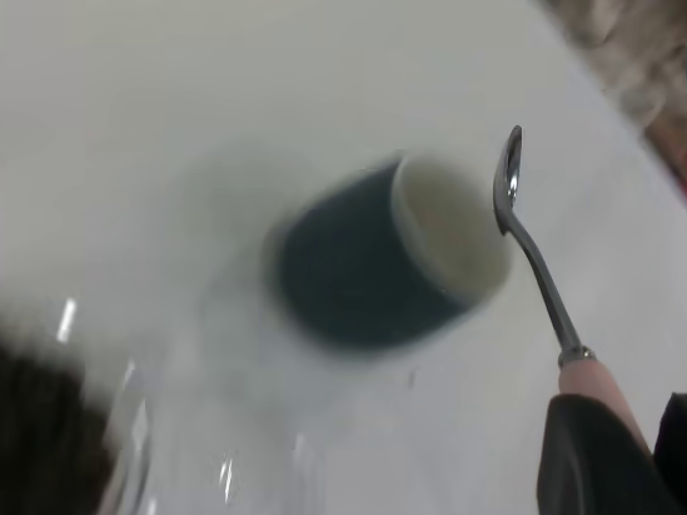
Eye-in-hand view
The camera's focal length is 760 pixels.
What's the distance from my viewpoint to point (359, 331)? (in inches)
14.4in
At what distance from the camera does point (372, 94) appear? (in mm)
533mm
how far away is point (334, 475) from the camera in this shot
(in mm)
358mm
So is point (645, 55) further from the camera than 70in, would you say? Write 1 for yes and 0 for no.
0
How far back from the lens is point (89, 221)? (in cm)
33.8cm
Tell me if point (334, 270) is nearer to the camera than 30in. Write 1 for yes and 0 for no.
1
